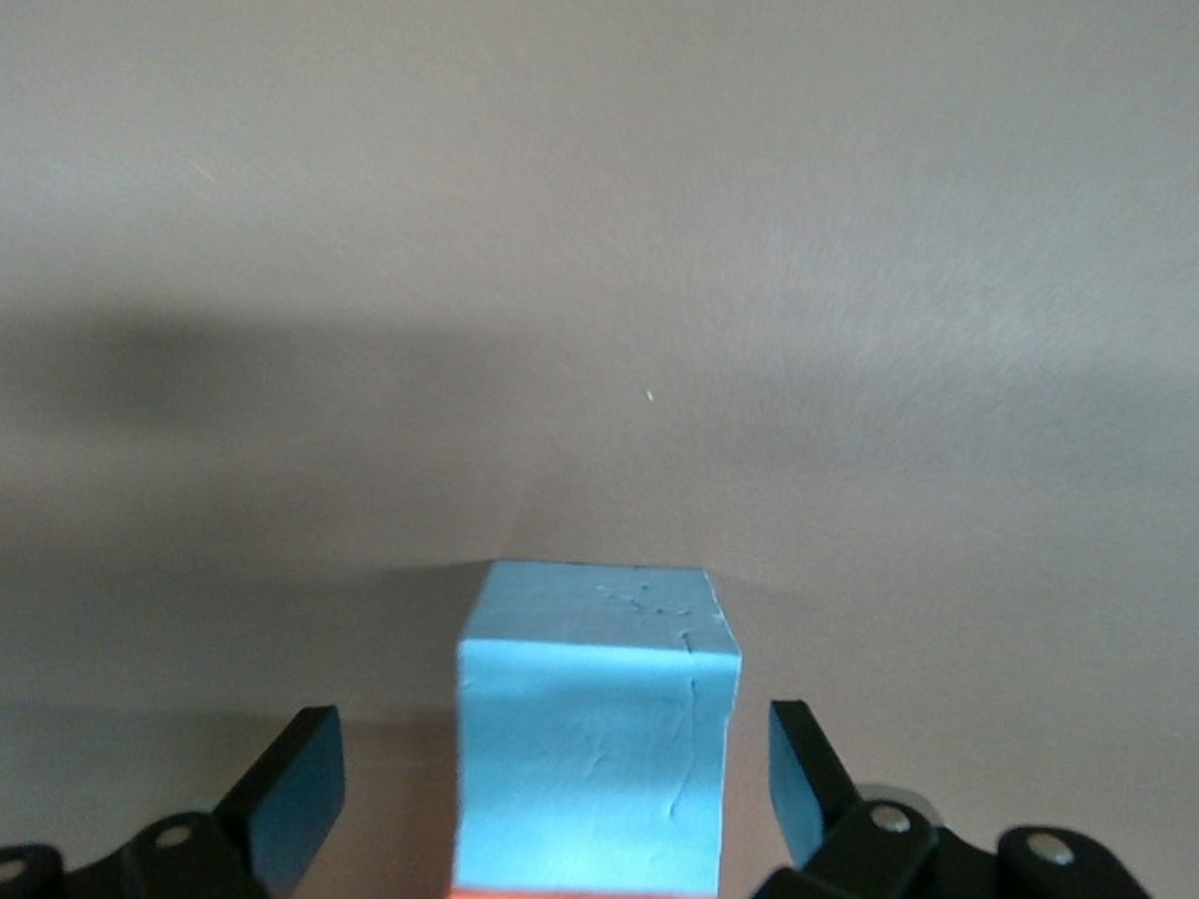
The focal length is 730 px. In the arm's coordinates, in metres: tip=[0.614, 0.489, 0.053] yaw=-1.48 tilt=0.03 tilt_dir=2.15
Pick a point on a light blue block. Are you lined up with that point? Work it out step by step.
Light blue block: at (596, 669)
Going straight down, the gripper lands at: (556, 716)
Gap right in the picture ≈ 0.009 m
Gap up in the picture ≈ 0.015 m
Picture right, in the arm's axes = (cos(yaw), sin(yaw)) = (cos(-1.48), sin(-1.48)) = (0.091, -0.996)
Picture up, in the arm's axes = (-sin(yaw), cos(yaw)) = (0.996, 0.091)
Move = gap right * picture right + gap up * picture up = 0.009 * (0.091, -0.996) + 0.015 * (0.996, 0.091) = (0.016, -0.008) m
New position = tip + move = (0.614, 0.489) + (0.016, -0.008) = (0.630, 0.481) m
Length of the move = sqrt(0.016^2 + (-0.008)^2) = 0.018 m
Lined up (within 0.02 m)? 0.018 < 0.02, so yes
